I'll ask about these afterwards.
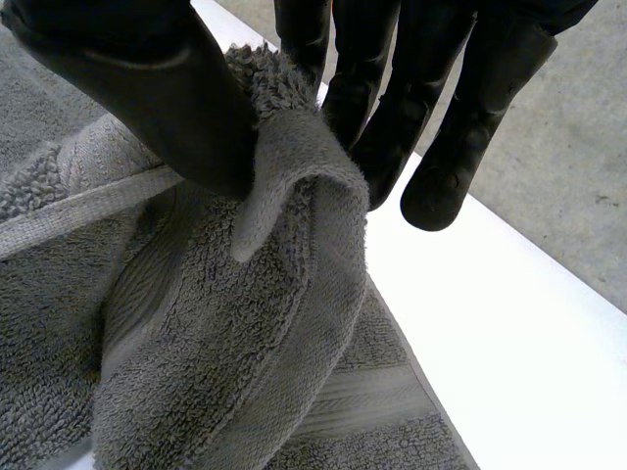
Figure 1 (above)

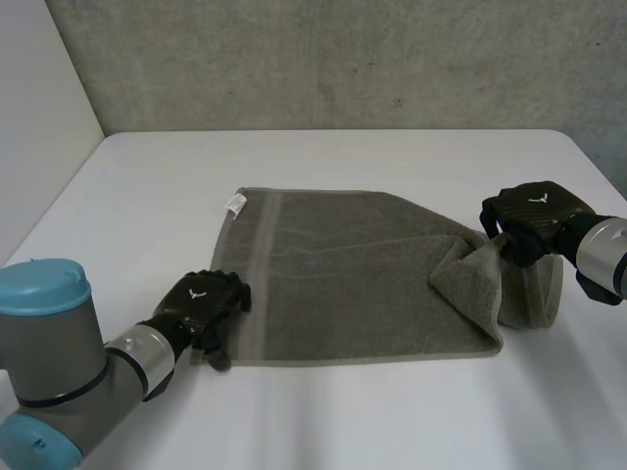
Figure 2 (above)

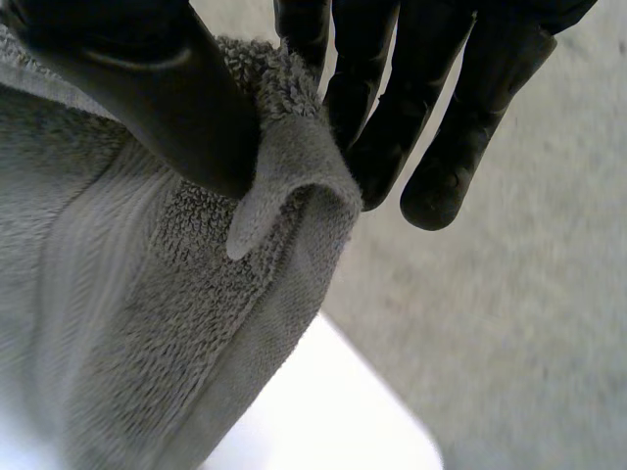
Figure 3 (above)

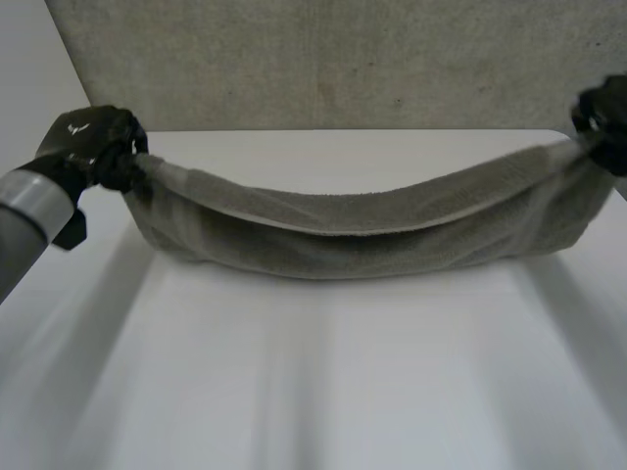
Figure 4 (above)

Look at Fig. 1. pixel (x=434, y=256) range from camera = 18.3 inches
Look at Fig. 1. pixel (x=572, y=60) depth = 19.8 inches
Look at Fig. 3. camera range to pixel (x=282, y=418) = 18.9 inches
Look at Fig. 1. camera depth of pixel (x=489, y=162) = 23.4 inches
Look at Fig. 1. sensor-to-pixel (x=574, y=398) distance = 15.2 inches
